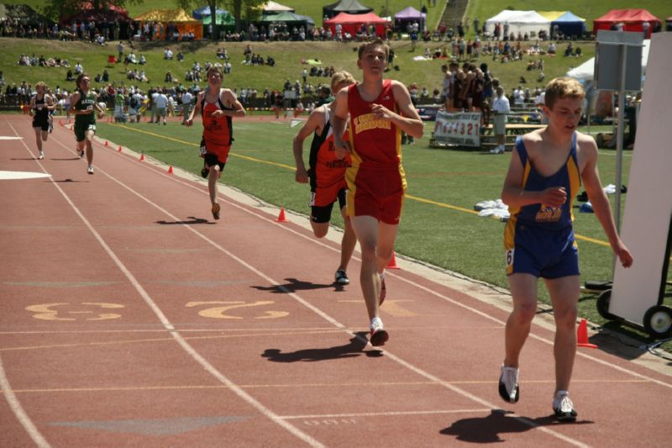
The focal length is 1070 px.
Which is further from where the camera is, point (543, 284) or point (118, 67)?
point (118, 67)

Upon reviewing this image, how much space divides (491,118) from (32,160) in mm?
15024

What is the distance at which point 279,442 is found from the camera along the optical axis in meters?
5.72

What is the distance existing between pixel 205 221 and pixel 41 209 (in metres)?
3.02

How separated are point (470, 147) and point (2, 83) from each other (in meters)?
45.2

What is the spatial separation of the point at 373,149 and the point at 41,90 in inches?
841

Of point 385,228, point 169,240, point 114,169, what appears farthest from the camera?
point 114,169

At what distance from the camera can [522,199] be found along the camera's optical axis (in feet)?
19.9

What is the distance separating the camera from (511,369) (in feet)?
21.0

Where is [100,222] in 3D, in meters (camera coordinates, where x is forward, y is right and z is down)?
(15.80, -3.47, -0.02)

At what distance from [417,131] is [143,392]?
2.97m

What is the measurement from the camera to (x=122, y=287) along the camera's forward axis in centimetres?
1060

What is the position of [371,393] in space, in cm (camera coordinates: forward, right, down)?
(682, 23, 108)

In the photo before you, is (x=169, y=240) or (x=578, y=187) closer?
(x=578, y=187)

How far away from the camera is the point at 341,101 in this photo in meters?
8.35

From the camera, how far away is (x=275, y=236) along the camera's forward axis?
1463 cm

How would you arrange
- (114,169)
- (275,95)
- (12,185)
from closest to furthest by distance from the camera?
(12,185) → (114,169) → (275,95)

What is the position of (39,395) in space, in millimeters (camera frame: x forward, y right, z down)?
(6602, -1823, 1055)

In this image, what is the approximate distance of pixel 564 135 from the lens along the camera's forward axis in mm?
6156

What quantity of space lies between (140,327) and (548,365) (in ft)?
10.8

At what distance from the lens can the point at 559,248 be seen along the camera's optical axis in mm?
6242

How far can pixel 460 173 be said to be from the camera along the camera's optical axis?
2483 centimetres
